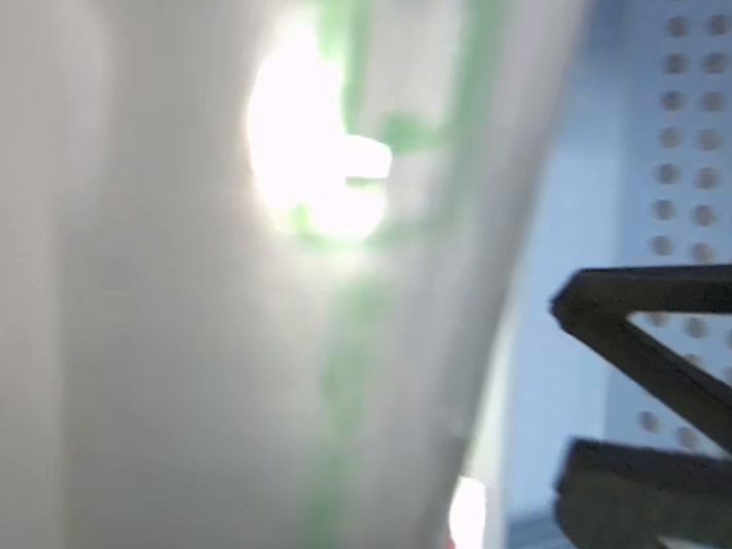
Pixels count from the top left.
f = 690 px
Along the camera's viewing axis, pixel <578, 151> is 13.7 in out.
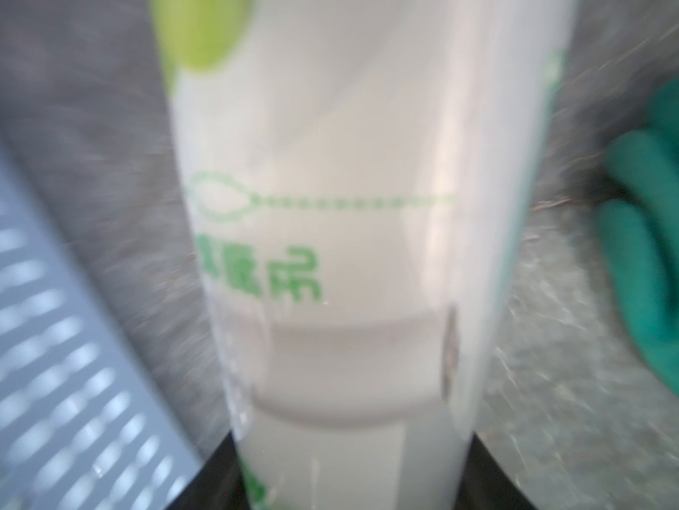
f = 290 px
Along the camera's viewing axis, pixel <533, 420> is 5.9 in out.
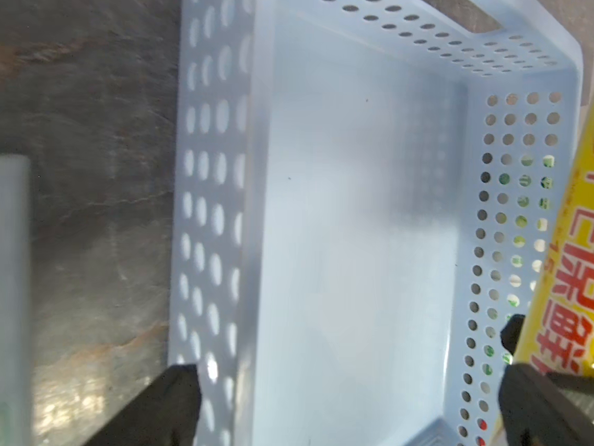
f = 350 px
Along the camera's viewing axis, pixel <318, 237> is 8.0 in out.
